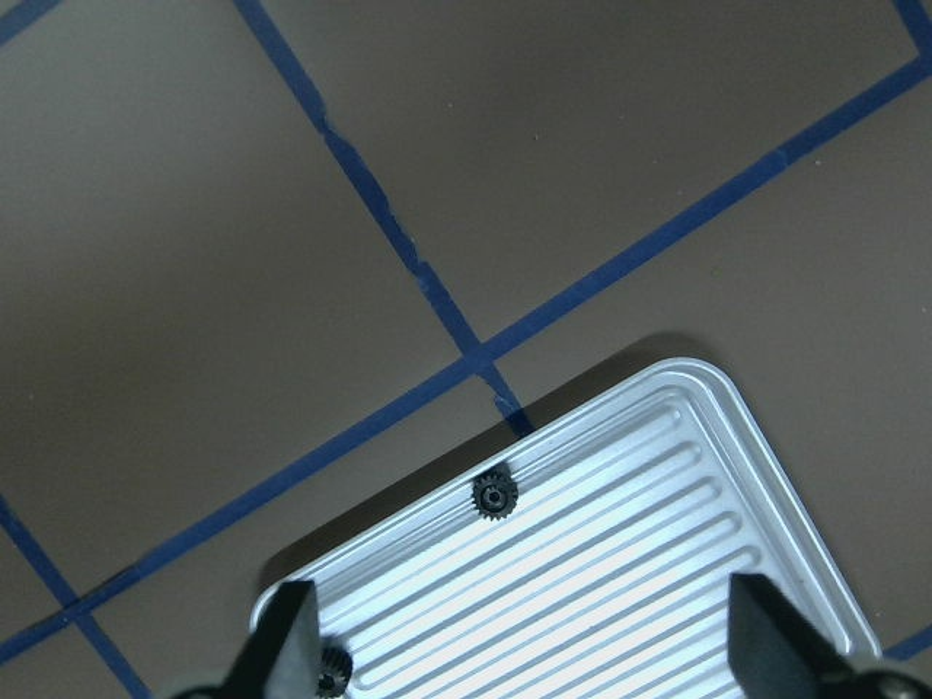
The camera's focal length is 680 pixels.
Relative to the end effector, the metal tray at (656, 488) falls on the right.
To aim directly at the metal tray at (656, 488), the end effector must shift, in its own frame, down.
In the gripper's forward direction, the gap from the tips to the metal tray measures 6in.
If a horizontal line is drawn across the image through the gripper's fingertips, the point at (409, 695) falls below it.
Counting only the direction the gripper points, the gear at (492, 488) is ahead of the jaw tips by 6in.
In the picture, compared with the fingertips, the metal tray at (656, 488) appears higher.
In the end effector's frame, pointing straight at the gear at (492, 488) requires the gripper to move down.
